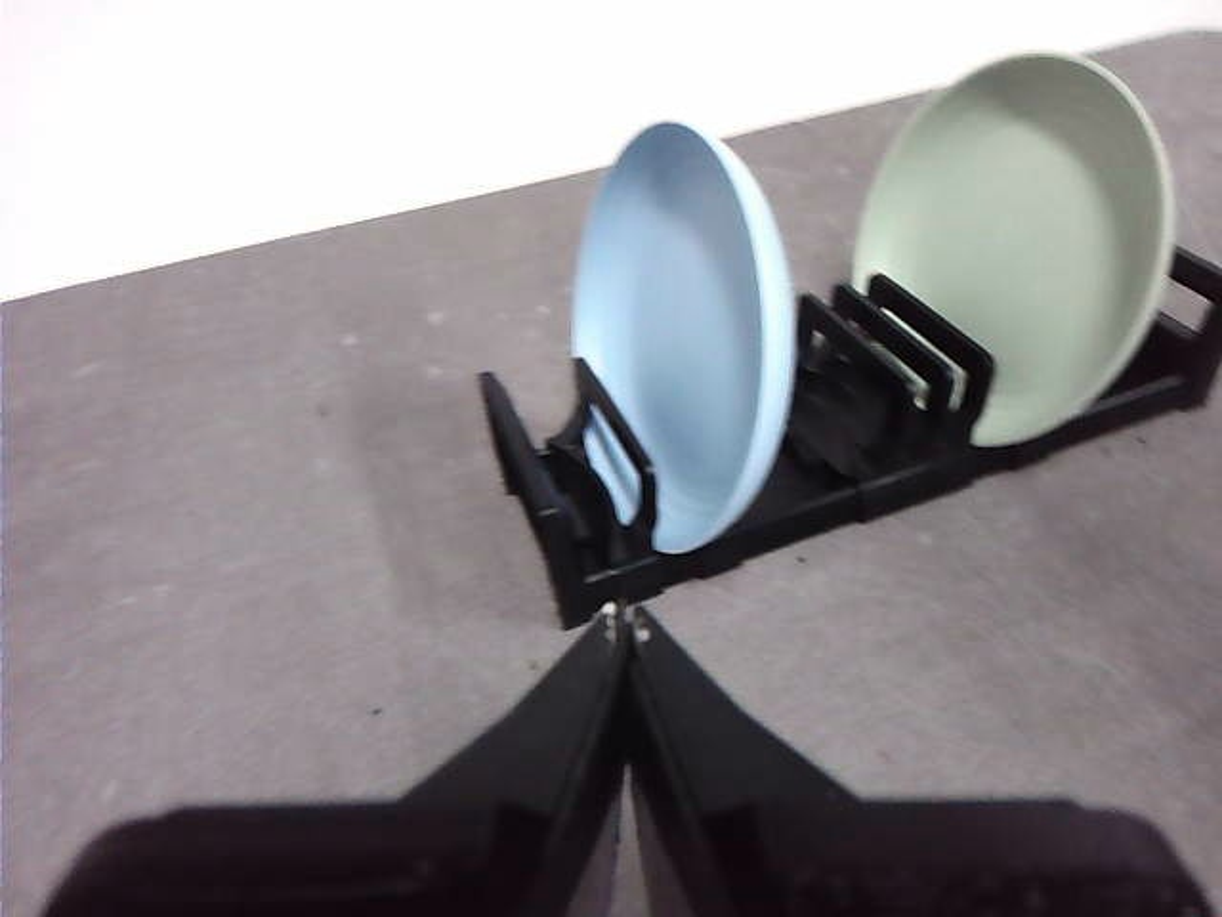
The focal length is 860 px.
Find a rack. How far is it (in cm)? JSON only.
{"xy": [888, 392], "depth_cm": 43.8}
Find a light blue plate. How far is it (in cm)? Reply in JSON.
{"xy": [684, 291], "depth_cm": 42.8}
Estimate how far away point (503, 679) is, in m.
0.399
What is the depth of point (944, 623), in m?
0.403
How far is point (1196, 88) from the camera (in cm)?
83.3
